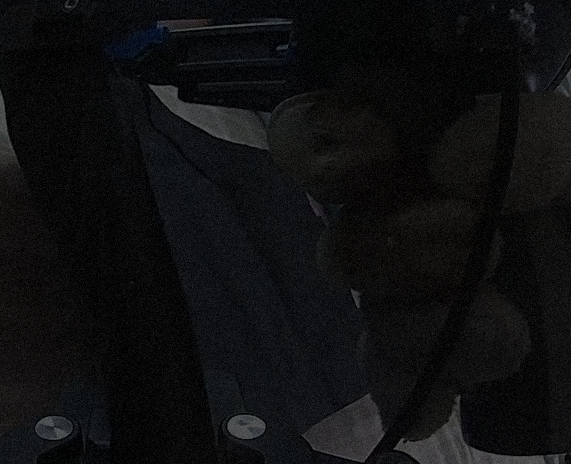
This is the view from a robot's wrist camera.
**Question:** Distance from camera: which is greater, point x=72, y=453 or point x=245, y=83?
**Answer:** Point x=245, y=83

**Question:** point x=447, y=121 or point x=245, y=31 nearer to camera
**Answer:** Point x=447, y=121

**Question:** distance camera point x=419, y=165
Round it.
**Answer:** Approx. 0.10 meters

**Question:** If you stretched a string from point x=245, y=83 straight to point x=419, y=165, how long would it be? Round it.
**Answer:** Approx. 0.09 meters

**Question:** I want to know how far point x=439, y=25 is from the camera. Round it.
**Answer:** Approx. 0.09 meters

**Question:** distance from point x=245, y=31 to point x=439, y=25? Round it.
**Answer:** Approx. 0.09 meters

